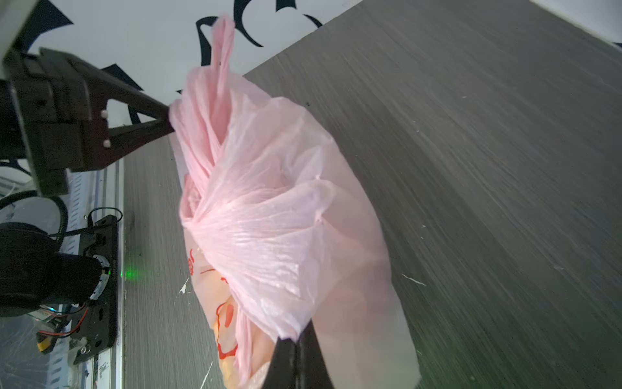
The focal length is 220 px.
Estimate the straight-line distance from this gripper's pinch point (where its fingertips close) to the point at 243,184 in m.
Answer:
0.061

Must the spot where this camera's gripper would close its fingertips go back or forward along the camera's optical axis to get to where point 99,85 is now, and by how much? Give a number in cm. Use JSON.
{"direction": "forward", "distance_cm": 4.7}

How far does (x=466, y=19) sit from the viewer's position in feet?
1.076

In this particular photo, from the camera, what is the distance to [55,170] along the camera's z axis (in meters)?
0.129

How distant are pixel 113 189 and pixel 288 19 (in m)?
0.473

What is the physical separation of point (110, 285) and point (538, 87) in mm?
633

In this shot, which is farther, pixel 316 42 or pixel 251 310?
pixel 316 42

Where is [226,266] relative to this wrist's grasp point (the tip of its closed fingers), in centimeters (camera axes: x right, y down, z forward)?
(-3.0, -2.2, 0.1)

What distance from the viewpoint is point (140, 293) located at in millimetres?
323

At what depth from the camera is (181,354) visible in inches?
10.72

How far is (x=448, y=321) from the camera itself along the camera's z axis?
20.9cm

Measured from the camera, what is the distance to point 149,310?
30.8cm

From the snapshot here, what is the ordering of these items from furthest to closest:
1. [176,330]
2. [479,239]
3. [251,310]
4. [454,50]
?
[454,50] → [176,330] → [479,239] → [251,310]

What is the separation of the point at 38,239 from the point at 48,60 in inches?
9.59

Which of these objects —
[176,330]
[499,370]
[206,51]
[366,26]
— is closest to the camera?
[499,370]

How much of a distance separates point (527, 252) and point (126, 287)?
50.8cm

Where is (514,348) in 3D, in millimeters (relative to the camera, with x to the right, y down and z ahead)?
(191, 124, 190)

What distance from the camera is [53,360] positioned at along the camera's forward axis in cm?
31.6

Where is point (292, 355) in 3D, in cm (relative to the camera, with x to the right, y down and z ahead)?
(-0.1, 4.6, 6.8)

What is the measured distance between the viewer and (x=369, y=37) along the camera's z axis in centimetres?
37.2

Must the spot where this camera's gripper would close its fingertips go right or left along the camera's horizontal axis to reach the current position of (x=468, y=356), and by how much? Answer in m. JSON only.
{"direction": "right", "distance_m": 0.157}

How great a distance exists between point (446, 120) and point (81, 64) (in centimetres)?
36.7

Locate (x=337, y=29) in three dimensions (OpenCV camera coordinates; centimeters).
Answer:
(7.4, -28.9, 40.1)

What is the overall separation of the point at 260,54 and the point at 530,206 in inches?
20.31

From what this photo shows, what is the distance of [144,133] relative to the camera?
185 mm

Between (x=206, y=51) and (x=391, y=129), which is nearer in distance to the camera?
(x=391, y=129)

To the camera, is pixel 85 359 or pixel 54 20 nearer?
pixel 85 359
